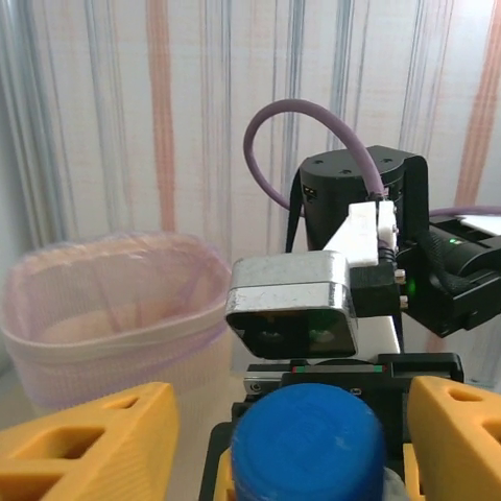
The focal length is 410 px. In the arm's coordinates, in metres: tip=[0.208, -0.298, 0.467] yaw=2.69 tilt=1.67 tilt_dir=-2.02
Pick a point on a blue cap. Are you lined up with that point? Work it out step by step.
Blue cap: at (306, 444)
Spot straight below the gripper: (288, 413)
Gap right in the picture ~ 0.004 m
Gap up in the picture ~ -0.008 m
Picture right, in the arm's axes = (cos(yaw), sin(yaw)) = (cos(2.69), sin(2.69)) = (-0.900, 0.436)
Picture up, in the arm's axes = (-sin(yaw), cos(yaw)) = (-0.436, -0.900)
Move = gap right * picture right + gap up * picture up = 0.004 * (-0.900, 0.436) + (-0.008) * (-0.436, -0.900) = (0.000, 0.009) m
New position = tip + move = (0.208, -0.298) + (0.000, 0.009) = (0.208, -0.289) m
Distance to move = sqrt(0.000**2 + 0.009**2) = 0.009 m
Lined up (within 0.02 m)? 0.009 < 0.02, so yes
